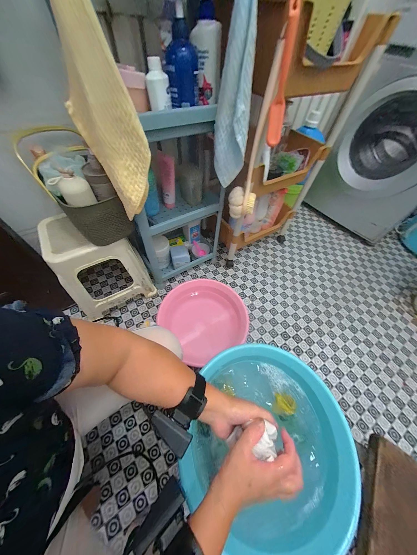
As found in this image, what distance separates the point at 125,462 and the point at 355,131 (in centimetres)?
177.5

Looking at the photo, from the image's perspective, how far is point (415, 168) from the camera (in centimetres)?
84.6

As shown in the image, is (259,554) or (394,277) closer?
(259,554)

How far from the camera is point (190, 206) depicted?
815 millimetres

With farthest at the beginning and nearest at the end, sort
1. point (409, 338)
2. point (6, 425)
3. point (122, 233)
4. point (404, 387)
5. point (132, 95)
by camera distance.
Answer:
point (409, 338), point (404, 387), point (122, 233), point (132, 95), point (6, 425)

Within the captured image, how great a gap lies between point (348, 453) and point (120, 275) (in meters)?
1.00

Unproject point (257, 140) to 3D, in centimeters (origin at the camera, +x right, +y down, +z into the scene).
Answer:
(13.6, -38.1, 49.8)

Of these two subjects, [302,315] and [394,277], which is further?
[394,277]

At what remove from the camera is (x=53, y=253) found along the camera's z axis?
55.6cm

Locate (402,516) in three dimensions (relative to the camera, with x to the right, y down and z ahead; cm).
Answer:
(39.1, 48.4, 36.3)

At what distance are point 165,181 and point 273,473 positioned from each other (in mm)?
807

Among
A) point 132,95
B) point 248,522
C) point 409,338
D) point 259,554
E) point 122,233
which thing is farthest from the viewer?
point 409,338

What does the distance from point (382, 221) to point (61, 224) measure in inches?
62.04

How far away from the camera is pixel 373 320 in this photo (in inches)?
34.43

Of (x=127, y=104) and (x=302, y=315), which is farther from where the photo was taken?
(x=302, y=315)

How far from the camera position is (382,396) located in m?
0.70

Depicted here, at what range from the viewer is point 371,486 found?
1.279ft

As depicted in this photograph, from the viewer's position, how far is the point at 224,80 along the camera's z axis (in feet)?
1.39

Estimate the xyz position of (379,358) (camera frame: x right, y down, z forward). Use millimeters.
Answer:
(737, 348, 775)

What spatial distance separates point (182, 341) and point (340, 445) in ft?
1.96

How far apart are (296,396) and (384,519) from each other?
0.25 meters

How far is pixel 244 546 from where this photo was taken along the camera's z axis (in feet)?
0.99

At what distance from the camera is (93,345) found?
24.3 centimetres
